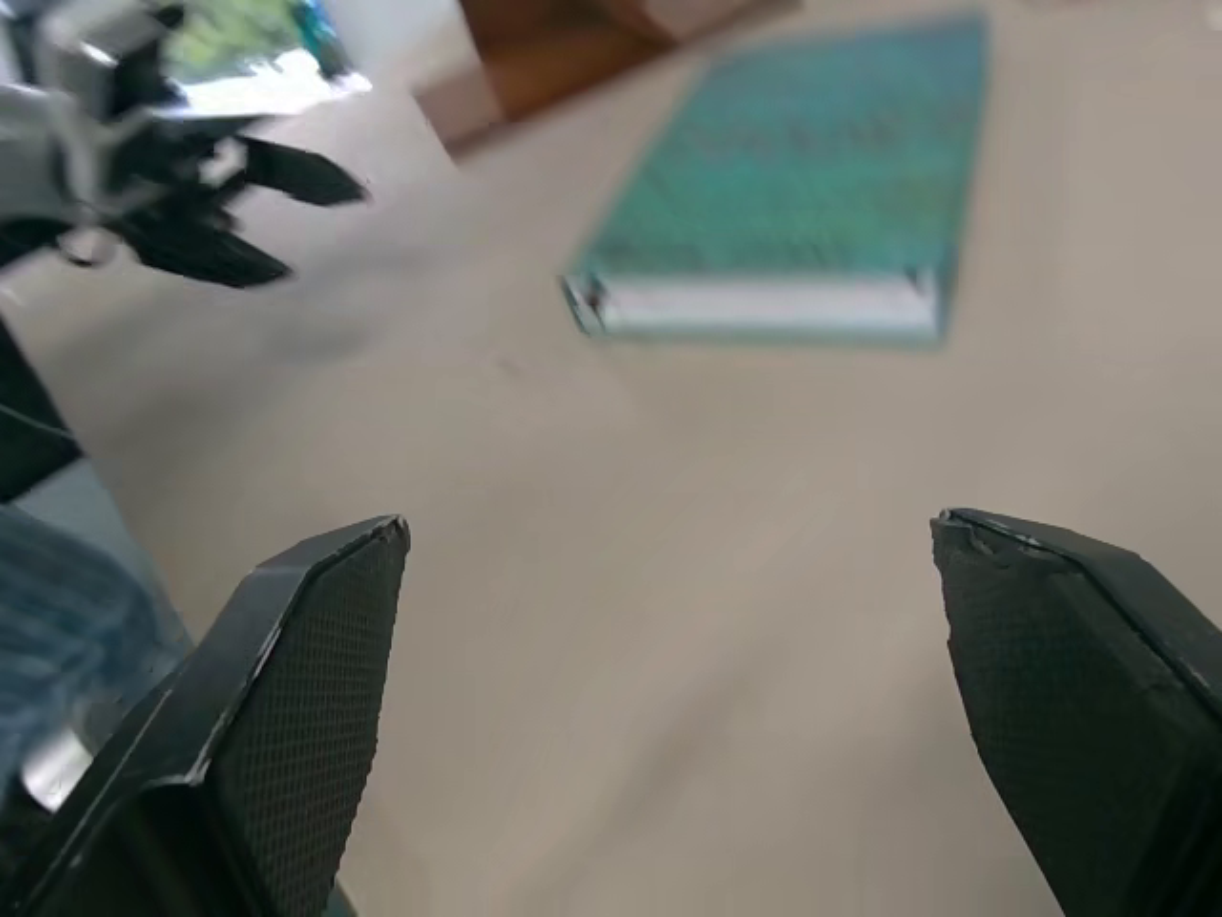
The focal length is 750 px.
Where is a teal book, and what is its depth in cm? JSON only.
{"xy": [795, 209], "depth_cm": 32.6}
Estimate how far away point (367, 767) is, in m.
0.083
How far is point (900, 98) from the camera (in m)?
0.365
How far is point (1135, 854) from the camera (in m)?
0.061
